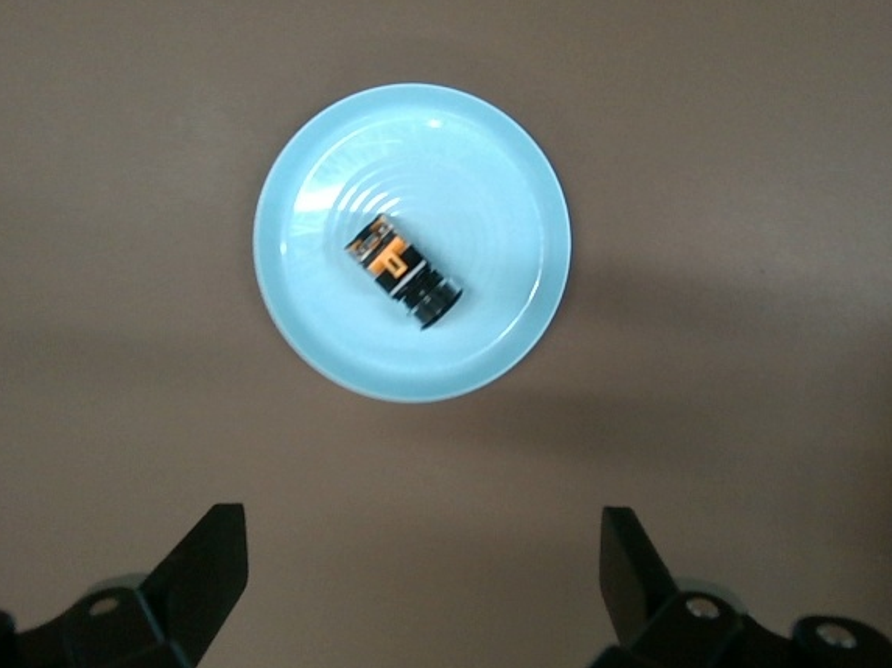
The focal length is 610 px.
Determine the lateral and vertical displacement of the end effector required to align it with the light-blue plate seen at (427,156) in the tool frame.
1.0 cm left; 13.8 cm up

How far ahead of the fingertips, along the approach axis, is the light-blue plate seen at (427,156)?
Approximately 21.2 cm

